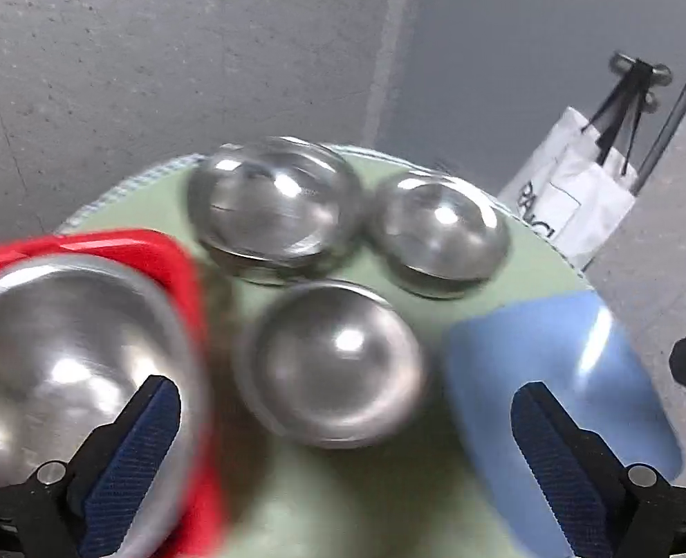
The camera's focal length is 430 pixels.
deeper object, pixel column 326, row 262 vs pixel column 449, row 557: pixel column 326, row 262
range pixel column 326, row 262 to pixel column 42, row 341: 25 centimeters
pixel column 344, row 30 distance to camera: 115 centimeters
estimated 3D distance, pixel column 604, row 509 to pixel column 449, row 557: 25 centimeters
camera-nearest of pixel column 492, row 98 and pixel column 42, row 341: pixel column 42, row 341
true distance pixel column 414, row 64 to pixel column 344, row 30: 31 centimeters
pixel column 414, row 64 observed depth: 135 centimeters
